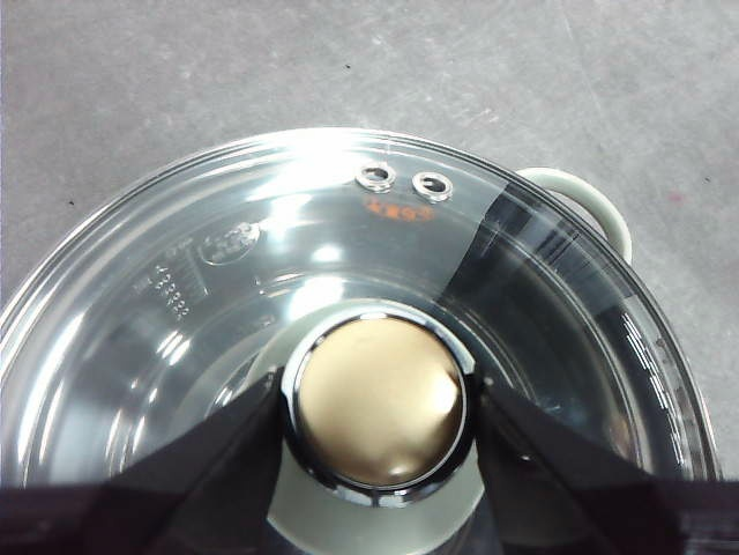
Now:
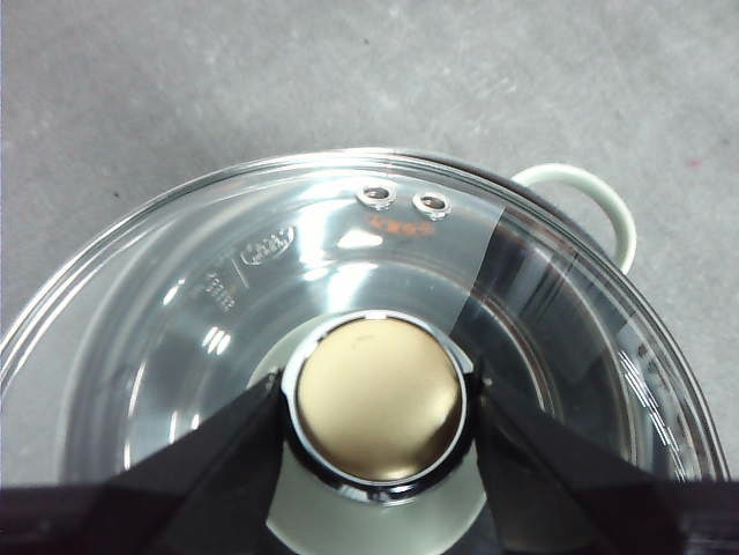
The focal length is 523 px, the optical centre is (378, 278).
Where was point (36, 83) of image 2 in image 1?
out of view
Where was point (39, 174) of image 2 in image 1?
out of view
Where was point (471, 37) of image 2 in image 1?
[454, 68]
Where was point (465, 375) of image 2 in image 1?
on the gripper
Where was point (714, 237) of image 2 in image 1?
[700, 272]
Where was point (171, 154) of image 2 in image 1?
[135, 164]
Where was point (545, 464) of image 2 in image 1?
on the gripper
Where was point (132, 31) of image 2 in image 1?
[105, 43]
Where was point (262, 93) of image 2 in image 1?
[238, 108]
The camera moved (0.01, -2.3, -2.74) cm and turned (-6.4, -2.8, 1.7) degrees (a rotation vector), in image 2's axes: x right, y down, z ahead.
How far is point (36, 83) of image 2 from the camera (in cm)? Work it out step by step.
Match in image 1: out of view, so can't triangulate
Estimated depth ≈ 40.4 cm
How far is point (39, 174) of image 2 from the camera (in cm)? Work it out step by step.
Match in image 1: out of view, so can't triangulate
Estimated depth ≈ 38.1 cm
